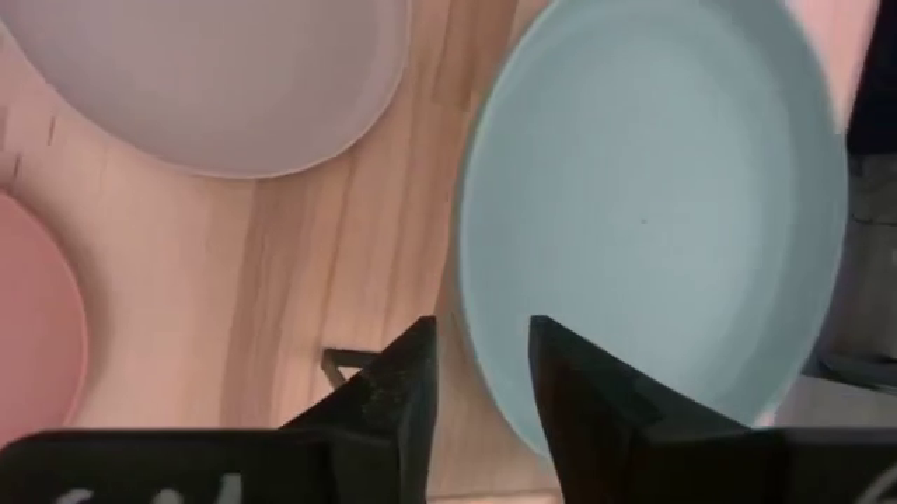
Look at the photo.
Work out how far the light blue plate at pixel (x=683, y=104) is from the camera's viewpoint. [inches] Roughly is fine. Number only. 7
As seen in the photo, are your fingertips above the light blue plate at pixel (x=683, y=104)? no
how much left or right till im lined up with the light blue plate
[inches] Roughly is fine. 3 right
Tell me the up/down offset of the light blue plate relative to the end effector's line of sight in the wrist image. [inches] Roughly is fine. 2 up
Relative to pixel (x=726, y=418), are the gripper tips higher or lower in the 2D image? higher
